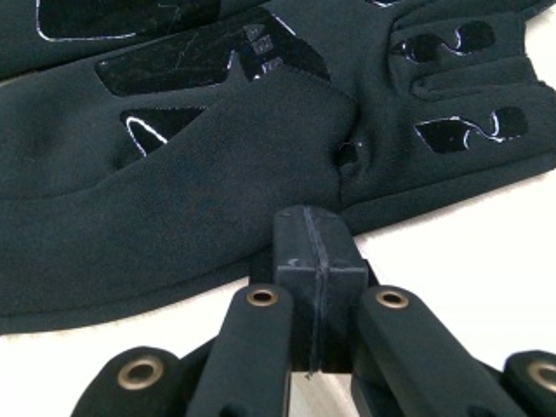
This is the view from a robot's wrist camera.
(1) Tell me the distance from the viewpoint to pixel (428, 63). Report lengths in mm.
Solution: 124
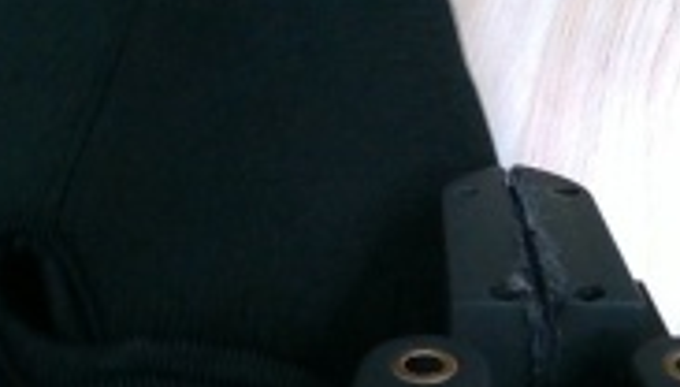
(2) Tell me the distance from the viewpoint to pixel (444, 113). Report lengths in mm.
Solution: 120
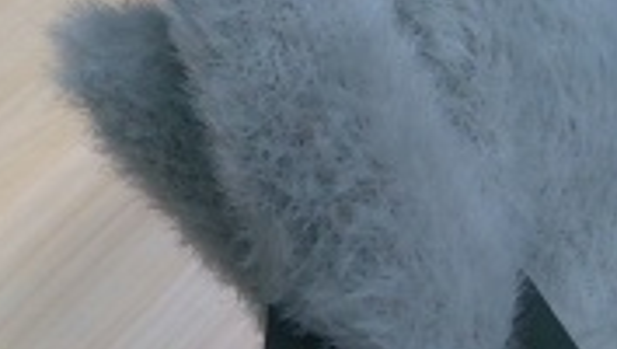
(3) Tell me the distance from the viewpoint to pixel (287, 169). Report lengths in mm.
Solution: 85
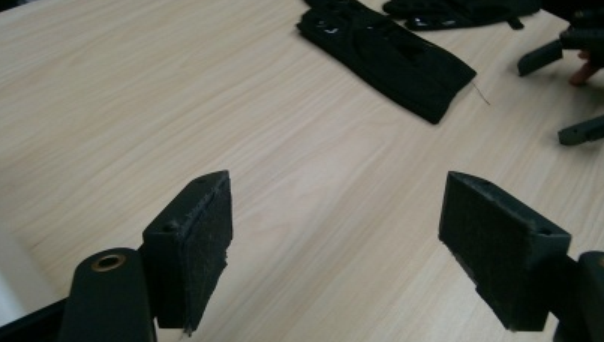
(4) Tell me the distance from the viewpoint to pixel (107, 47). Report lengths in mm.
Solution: 317
